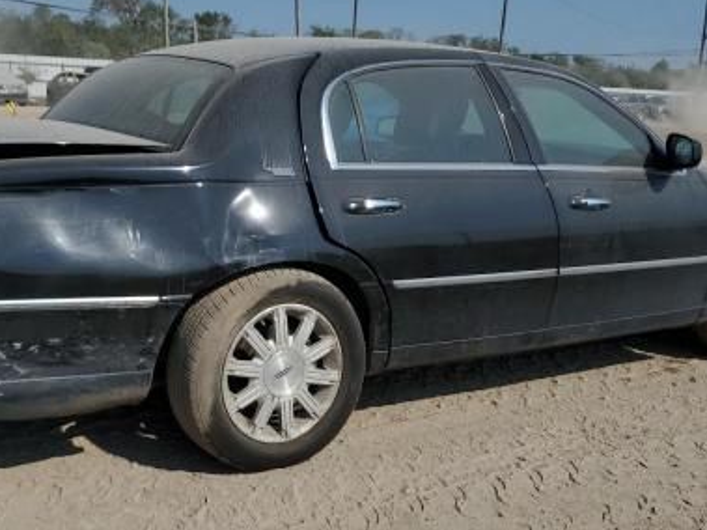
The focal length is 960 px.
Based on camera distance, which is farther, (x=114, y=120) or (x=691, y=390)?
(x=691, y=390)

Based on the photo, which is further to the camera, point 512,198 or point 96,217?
point 512,198

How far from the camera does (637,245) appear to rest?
4.38 metres

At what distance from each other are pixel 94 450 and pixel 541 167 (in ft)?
7.09

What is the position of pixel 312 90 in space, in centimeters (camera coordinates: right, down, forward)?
(-15, -65, 354)

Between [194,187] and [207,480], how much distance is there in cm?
102

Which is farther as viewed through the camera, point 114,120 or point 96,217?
point 114,120

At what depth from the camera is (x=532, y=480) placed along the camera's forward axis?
11.6 ft

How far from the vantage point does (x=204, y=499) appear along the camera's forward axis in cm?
318

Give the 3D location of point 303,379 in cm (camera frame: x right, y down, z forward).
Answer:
(-18, 41, 339)

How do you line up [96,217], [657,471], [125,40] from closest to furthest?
1. [96,217]
2. [657,471]
3. [125,40]

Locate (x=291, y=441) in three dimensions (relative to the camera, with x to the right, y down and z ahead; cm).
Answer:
(-22, 63, 341)

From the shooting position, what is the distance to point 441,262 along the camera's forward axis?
369 centimetres

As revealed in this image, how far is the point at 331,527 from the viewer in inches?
121

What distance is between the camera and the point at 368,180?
3.55 m

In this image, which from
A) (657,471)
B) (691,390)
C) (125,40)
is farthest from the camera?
(125,40)

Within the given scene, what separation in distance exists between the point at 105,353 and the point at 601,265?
7.35 feet

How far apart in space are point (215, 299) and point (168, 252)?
0.77 ft

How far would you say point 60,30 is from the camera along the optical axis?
57944mm

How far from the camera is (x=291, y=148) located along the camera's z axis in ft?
11.2

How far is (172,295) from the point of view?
10.2 ft

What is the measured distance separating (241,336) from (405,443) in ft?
3.00

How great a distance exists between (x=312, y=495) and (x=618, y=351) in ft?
8.31
